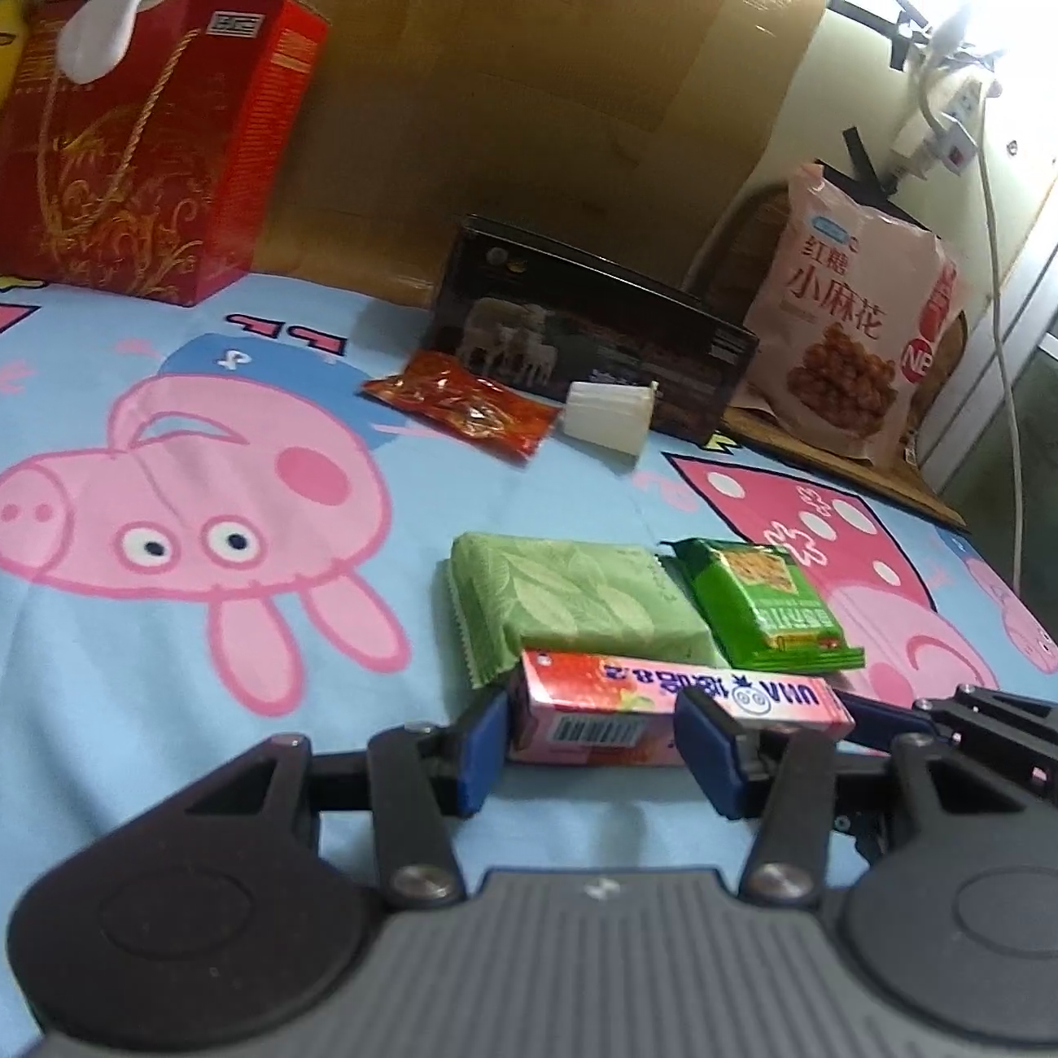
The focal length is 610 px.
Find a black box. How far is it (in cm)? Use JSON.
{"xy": [588, 343], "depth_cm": 34.5}
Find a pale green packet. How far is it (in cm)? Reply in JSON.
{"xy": [579, 603], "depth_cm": 17.2}
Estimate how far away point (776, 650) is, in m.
0.219
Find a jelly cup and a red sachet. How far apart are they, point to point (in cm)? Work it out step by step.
Jelly cup: pixel (608, 416), depth ≈ 30.9 cm
Red sachet: pixel (465, 404), depth ≈ 28.4 cm
Gap in the image plane ≈ 7.0 cm
Depth gap = 30.9 - 28.4 = 2.5 cm
Straight-line distance = sqrt(gap in the image plane^2 + depth gap^2) = sqrt(7.0^2 + 2.5^2) = 7.4 cm
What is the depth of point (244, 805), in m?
0.074
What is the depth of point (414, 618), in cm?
17.8
